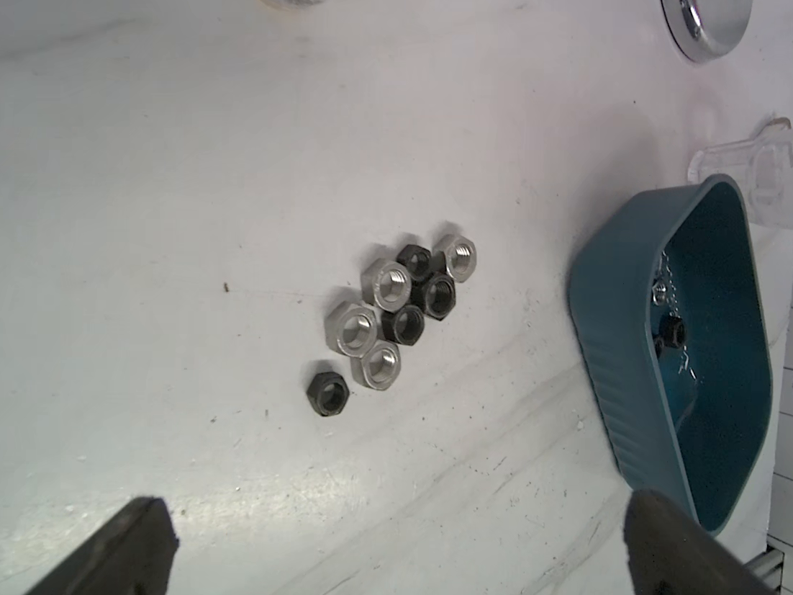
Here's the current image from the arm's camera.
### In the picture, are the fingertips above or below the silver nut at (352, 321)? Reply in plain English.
In the picture, the fingertips are below the silver nut at (352, 321).

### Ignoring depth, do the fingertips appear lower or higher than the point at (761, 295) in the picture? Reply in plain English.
In the picture, the fingertips appear lower than the point at (761, 295).

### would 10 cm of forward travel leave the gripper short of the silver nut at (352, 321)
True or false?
true

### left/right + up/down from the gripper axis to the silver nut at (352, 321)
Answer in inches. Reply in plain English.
To center the silver nut at (352, 321) on the tool axis, the gripper moves 0.6 in left and 2.4 in down.

